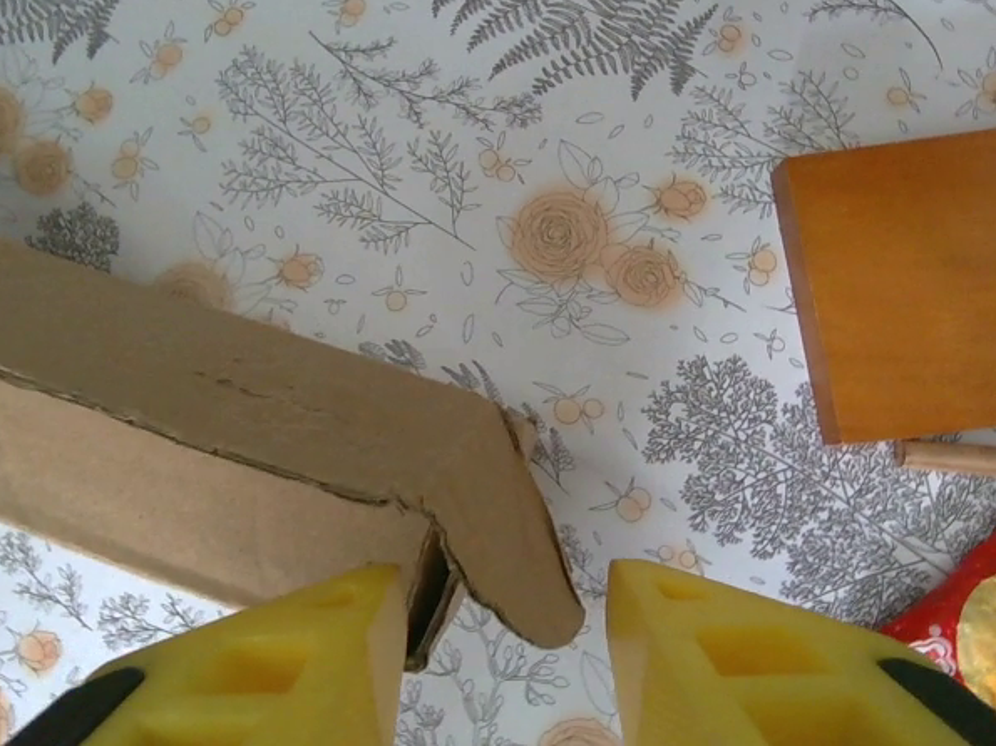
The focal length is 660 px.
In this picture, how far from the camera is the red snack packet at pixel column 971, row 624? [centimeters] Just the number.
23.8
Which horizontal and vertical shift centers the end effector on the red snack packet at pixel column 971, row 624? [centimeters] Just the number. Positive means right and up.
(17.4, -12.2)
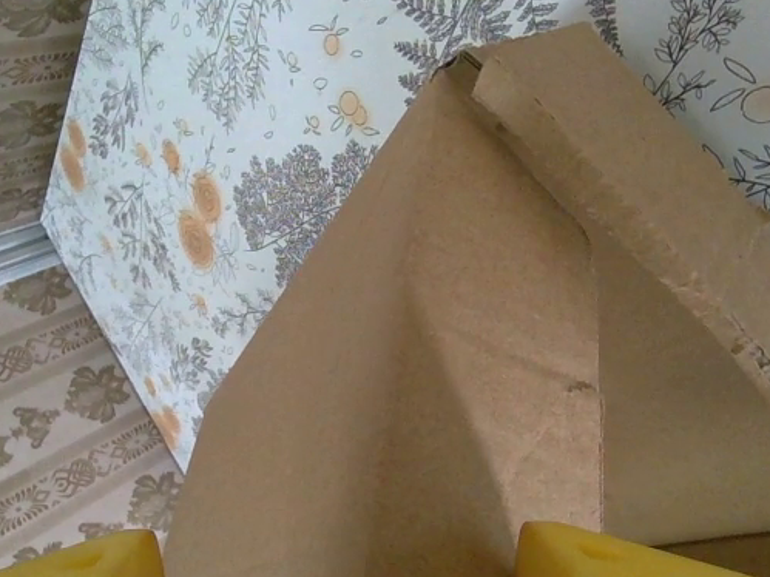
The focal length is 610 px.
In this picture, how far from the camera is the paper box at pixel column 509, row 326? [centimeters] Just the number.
11.5
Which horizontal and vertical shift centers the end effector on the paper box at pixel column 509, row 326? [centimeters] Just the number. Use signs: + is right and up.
(3.3, 2.3)
